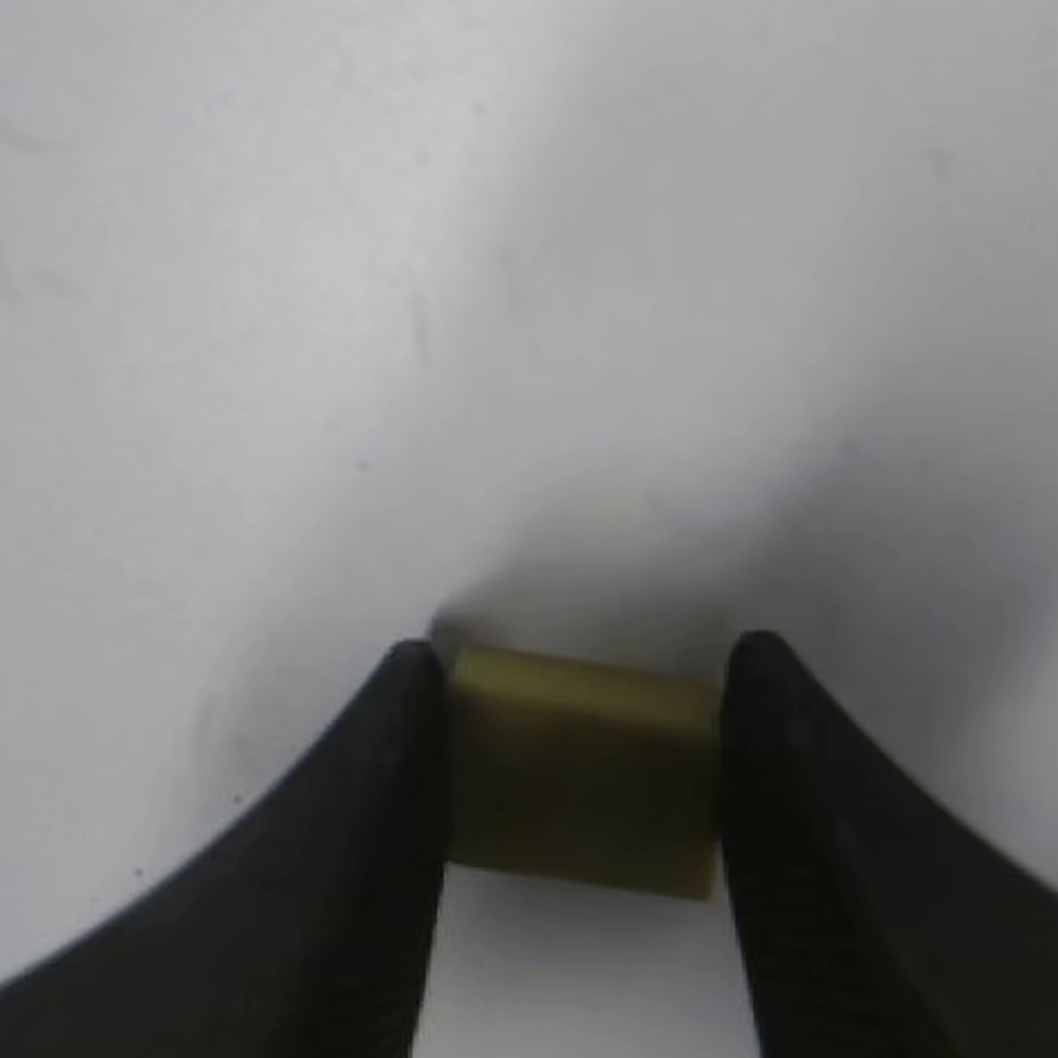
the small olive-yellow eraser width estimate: 0.026 meters
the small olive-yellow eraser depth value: 0.106 meters
